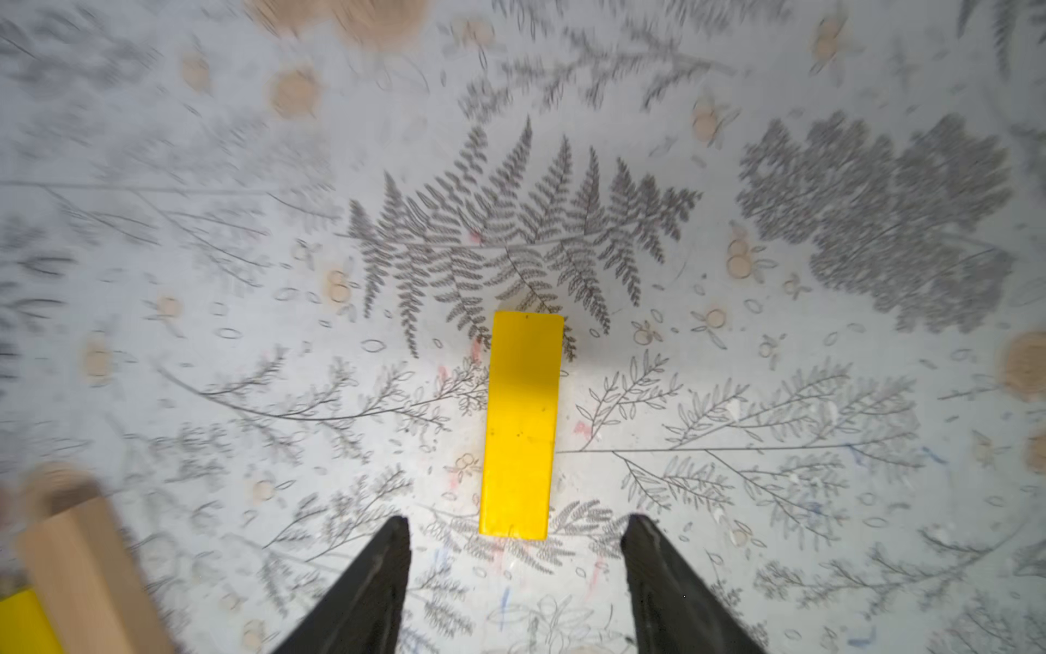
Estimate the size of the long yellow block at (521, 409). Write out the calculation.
Actual size ≈ 8.9 cm
Edges: (511, 537), (529, 312)
Apparent size = √((529 - 511)² + (537 - 312)²) = 226 px
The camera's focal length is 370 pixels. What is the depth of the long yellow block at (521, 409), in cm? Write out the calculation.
Depth = focal length × actual size / apparent size = 370 × 8.9 / 226 = 14.6 cm
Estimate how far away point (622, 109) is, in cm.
16.2
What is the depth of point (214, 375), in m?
0.169
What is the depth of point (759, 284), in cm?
16.6
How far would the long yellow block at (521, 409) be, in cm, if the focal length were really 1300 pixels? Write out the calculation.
Depth = focal length × actual size / apparent size = 1300 × 8.9 / 226 = 51.2 cm
